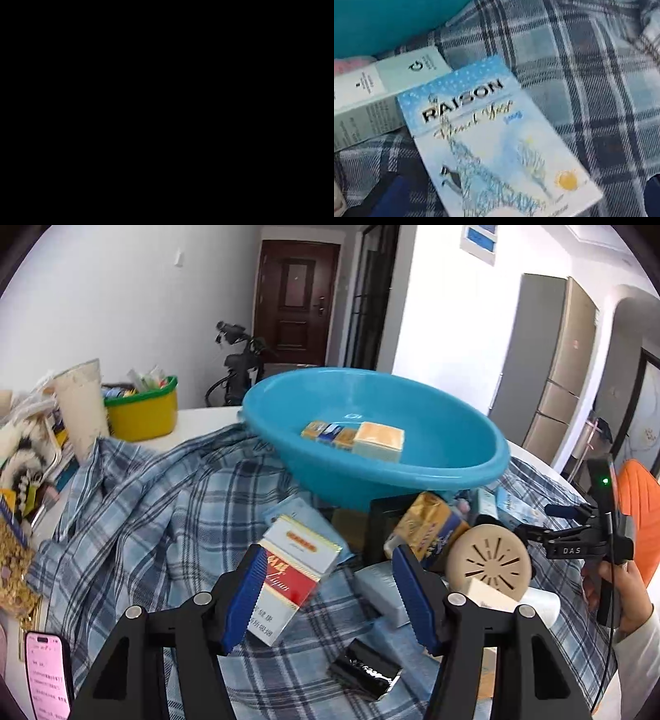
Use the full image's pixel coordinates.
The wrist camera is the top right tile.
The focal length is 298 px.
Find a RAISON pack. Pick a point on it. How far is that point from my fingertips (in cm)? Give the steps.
Where the fingertips would meet: at (525, 173), depth ≈ 12.9 cm
RAISON pack: at (497, 150), depth ≈ 11.6 cm
Forward = object depth - fingertip depth = 11.6 - 12.9 = -1.3 cm
Right of the fingertips ≈ -1.1 cm
Down from the fingertips ≈ -1.3 cm
Total distance = √(forward² + right² + down²) = √((-1.3)² + (-1.1)² + (-1.3)²) = 2.1 cm
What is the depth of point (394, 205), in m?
0.09
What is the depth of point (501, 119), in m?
0.13
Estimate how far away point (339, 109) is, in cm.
12.0
